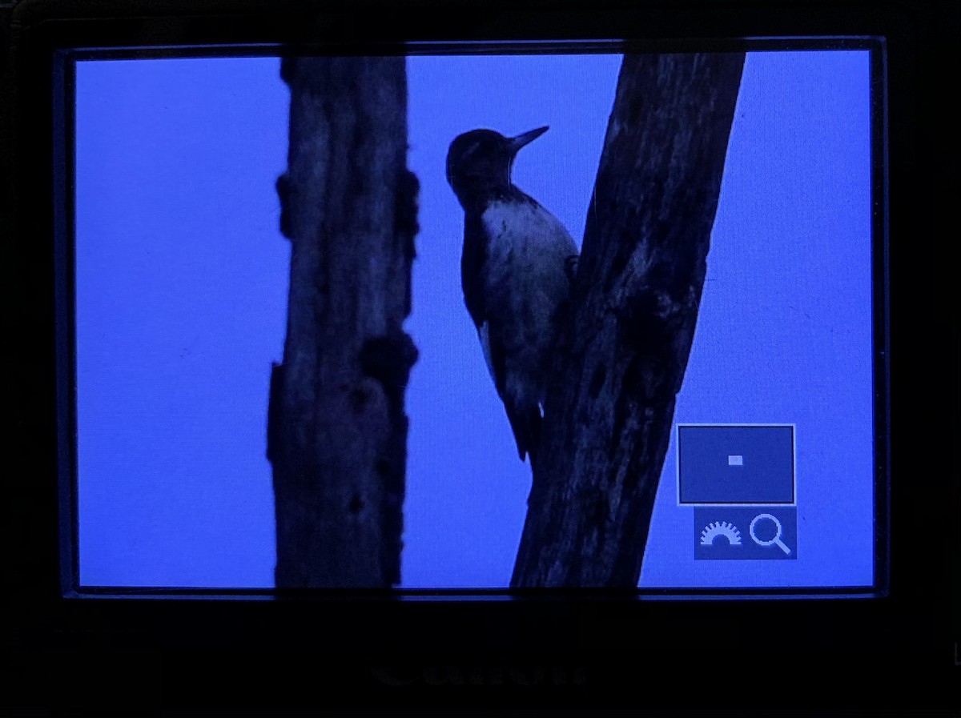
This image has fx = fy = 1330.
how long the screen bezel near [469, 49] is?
roughly 67 mm
